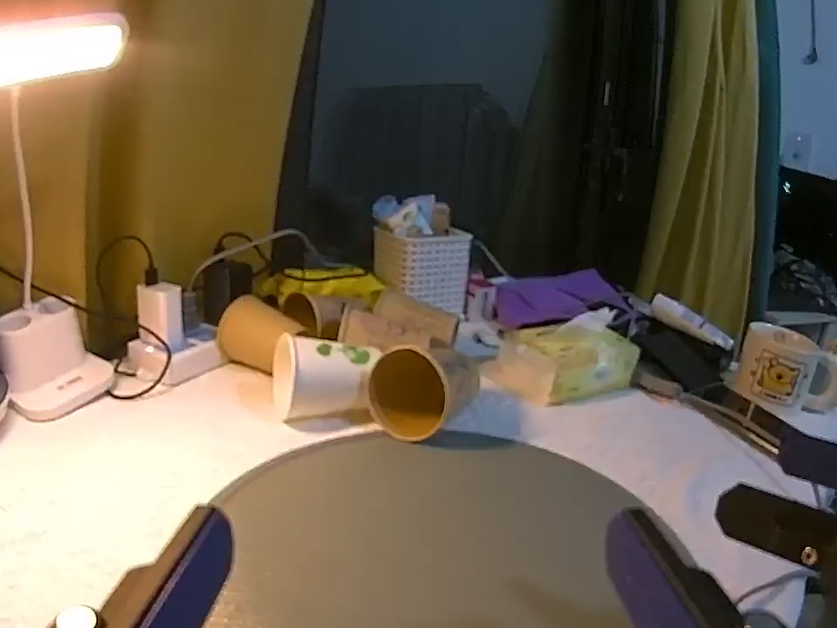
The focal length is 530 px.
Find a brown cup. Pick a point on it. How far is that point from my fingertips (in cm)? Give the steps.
Where the fingertips would meet: pixel (414, 513), depth ≈ 13.1 cm
Brown cup: pixel (251, 328), depth ≈ 49.1 cm
Forward = object depth - fingertip depth = 49.1 - 13.1 = 36.0 cm
Right of the fingertips ≈ -15.6 cm
Down from the fingertips ≈ -7.9 cm
Distance = √(forward² + right² + down²) = √(36.0² + (-15.6)² + (-7.9)²) = 40.0 cm
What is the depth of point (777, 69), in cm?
92.3
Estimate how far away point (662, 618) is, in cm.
8.3
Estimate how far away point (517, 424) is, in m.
0.46
